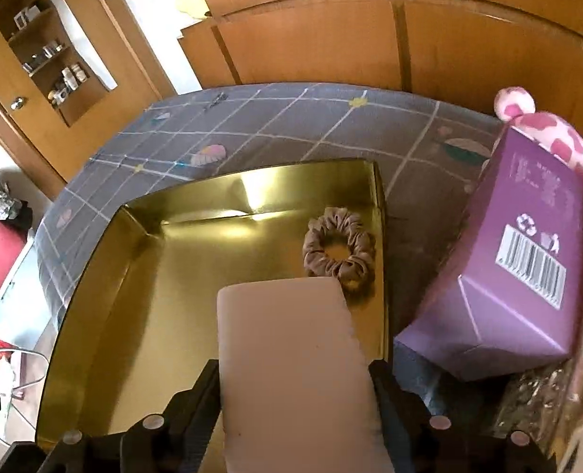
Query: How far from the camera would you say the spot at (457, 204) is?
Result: 22.4 centimeters
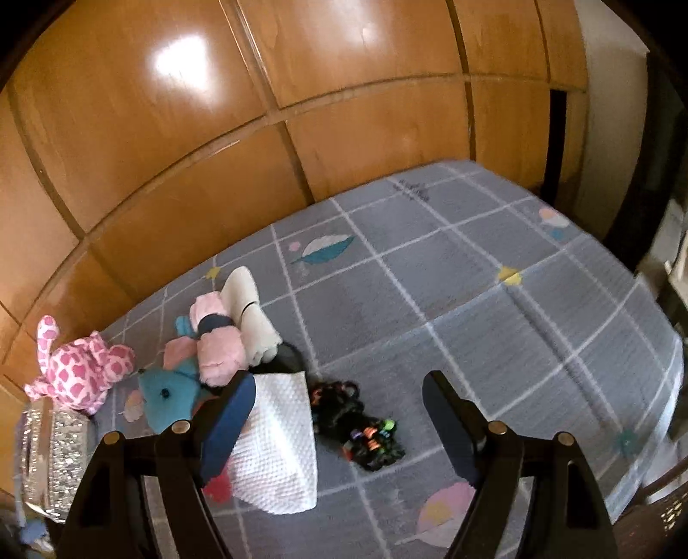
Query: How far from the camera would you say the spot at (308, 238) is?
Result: 35.3 centimeters
